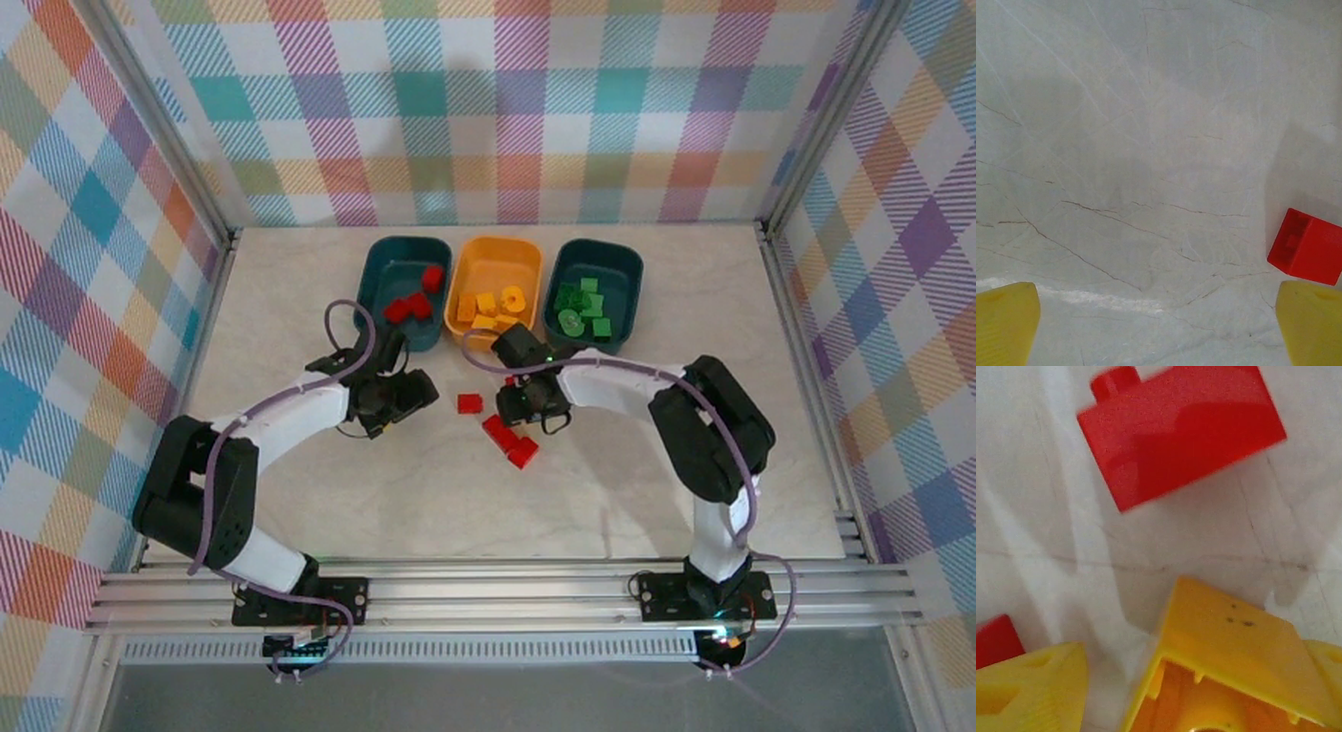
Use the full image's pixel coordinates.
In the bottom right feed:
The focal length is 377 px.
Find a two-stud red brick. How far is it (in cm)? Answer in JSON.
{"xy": [1181, 418], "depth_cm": 6.3}
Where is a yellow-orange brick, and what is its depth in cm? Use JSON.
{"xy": [1230, 656], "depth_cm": 6.8}
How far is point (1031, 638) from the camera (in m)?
0.104
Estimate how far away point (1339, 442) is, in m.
0.091
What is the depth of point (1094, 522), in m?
0.098
